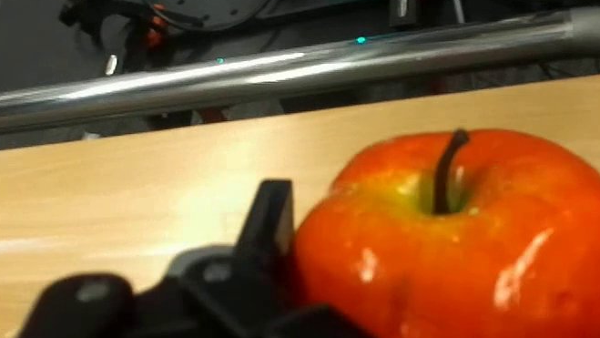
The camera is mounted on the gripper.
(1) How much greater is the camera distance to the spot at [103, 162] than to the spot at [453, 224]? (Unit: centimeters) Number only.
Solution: 23.0
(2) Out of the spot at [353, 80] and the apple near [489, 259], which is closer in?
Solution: apple near [489, 259]
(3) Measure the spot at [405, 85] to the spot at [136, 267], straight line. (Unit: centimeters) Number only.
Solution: 18.0
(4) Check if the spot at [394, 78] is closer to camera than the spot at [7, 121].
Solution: yes
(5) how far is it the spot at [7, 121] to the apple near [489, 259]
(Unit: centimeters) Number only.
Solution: 38.4
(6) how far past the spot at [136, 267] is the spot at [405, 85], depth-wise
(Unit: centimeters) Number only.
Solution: 7.3
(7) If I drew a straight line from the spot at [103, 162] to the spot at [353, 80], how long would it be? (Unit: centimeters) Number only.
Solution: 14.3
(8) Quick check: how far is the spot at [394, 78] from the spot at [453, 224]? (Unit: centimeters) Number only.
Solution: 25.6
